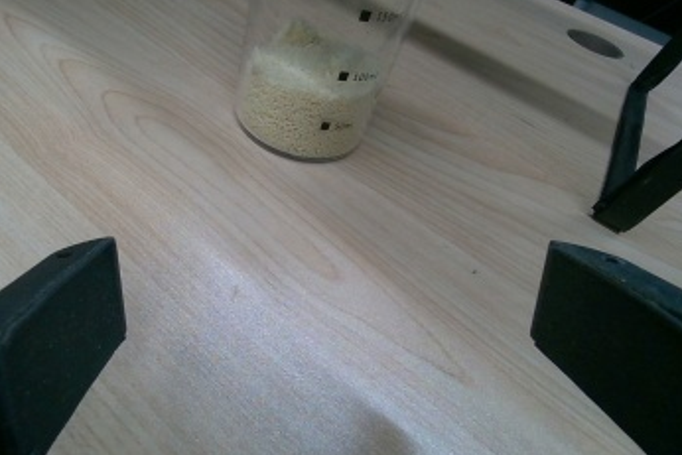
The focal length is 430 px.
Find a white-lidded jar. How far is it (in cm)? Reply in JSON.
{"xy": [326, 30], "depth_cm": 13.9}
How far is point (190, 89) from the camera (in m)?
0.194
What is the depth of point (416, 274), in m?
0.150
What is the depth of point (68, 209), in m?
0.137
